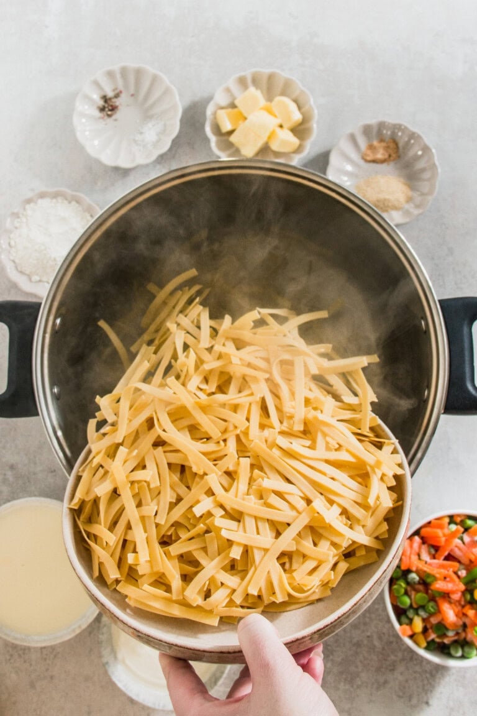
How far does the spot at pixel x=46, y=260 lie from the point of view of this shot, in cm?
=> The spot at pixel x=46, y=260 sits about 65.9 cm away.
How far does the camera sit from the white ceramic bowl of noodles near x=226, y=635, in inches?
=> Somewhere near 19.3 in.
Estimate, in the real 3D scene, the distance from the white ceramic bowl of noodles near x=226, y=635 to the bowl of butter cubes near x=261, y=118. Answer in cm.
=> Estimated: 37.9 cm.
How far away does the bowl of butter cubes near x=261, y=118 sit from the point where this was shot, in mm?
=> Around 659 mm.
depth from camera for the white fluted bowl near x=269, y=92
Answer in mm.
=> Close to 684 mm.
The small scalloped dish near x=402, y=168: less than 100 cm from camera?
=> Yes.
